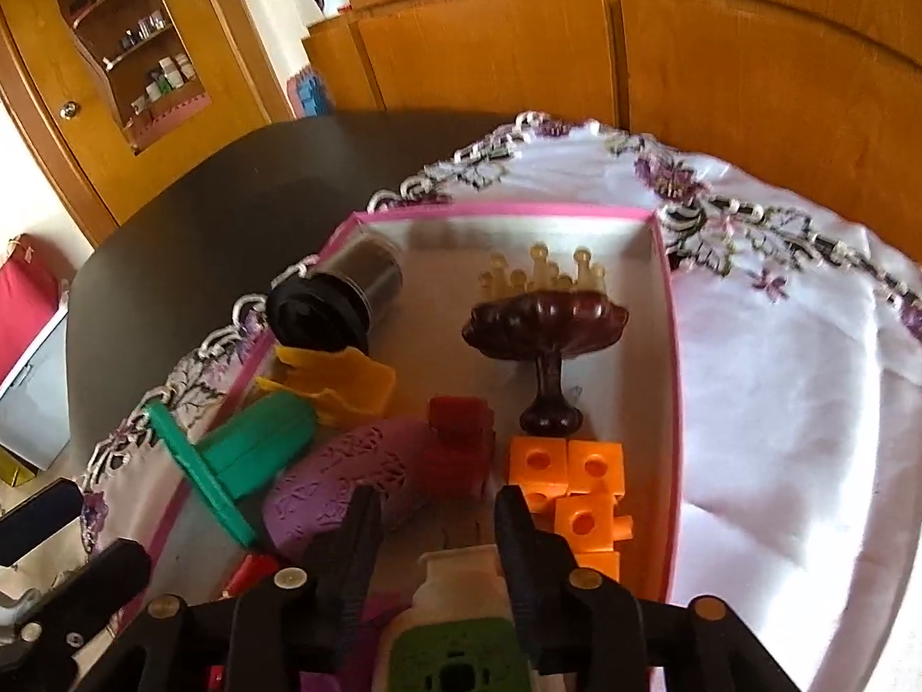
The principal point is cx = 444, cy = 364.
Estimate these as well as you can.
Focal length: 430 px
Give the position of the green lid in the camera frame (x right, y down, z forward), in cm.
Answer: [0.6, 7.2, 8.6]
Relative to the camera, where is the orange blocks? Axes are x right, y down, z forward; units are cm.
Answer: [4.3, 3.5, 13.3]
